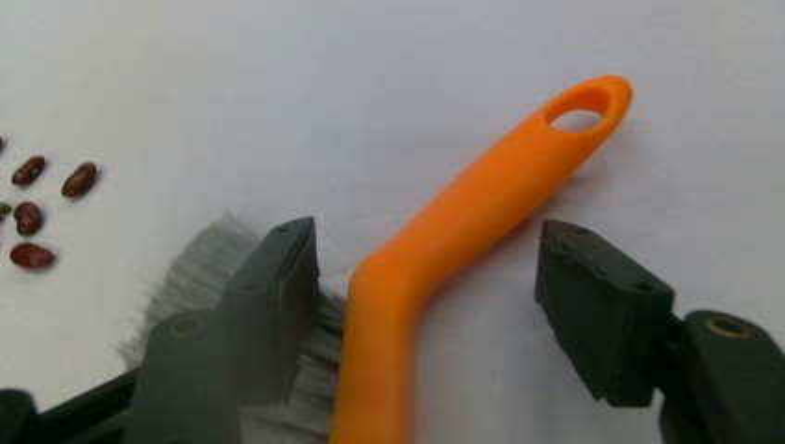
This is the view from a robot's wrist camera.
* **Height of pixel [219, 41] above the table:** 0.00 m.
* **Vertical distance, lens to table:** 0.11 m.
